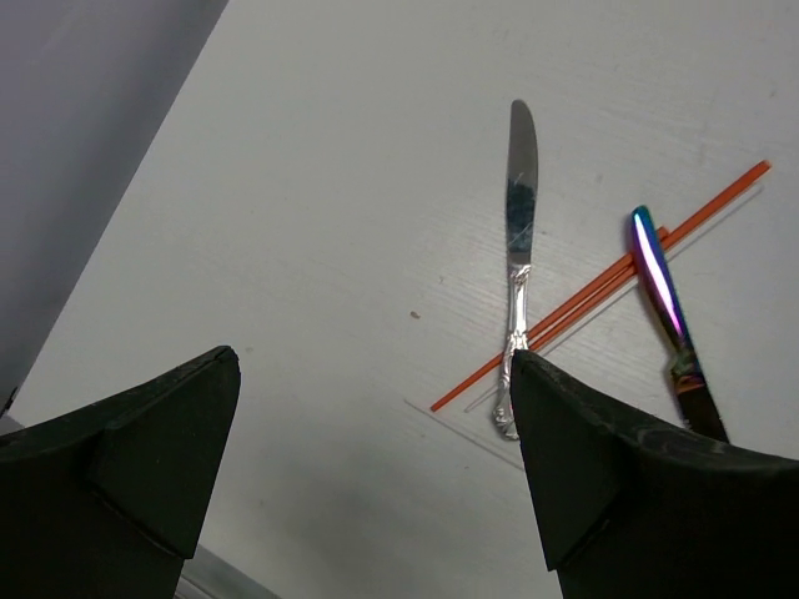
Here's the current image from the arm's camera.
Q: The silver knife located at (522, 152) on the left side of the tool? Format: JSON
A: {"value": false}
Q: Tell me the along-axis distance from the gripper's tips to the silver knife located at (522, 152). In centimetres, please. Format: JSON
A: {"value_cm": 21}
